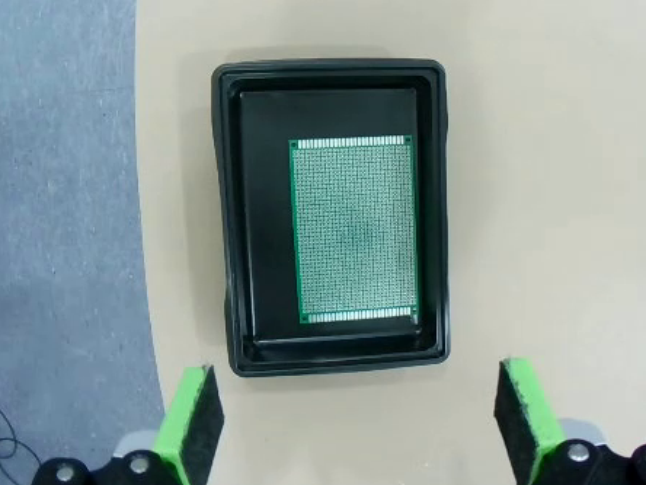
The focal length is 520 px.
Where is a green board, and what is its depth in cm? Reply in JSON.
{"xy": [352, 185], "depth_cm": 33.5}
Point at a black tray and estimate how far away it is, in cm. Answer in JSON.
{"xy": [272, 102], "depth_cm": 32.4}
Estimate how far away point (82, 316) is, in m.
1.16
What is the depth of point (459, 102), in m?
0.34
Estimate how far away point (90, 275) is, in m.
1.15
